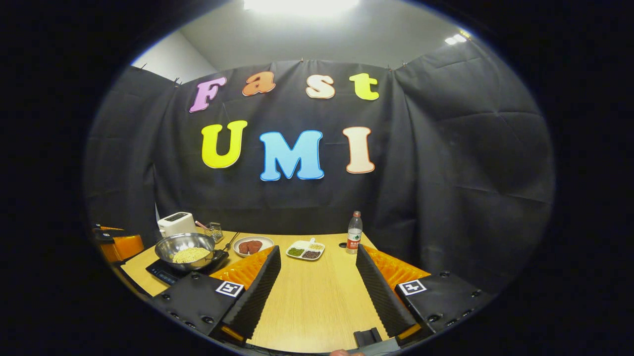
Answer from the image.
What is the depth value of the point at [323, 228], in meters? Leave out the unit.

0.901

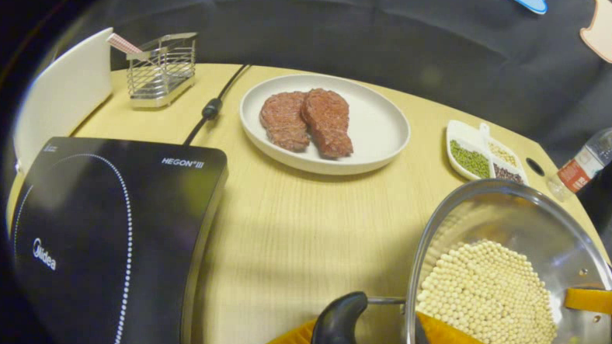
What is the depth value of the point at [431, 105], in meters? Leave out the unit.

0.461

